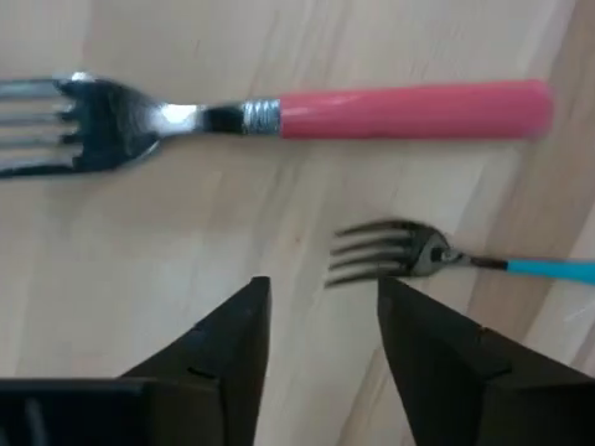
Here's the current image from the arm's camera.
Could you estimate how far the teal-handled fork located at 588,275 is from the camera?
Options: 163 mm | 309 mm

163 mm

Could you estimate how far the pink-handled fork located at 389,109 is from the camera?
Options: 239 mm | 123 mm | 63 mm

123 mm

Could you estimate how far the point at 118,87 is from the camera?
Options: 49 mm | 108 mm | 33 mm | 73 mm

108 mm

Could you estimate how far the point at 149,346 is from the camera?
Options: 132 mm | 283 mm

132 mm

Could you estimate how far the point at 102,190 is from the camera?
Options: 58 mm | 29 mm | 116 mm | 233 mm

116 mm

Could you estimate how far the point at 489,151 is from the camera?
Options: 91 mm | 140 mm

140 mm

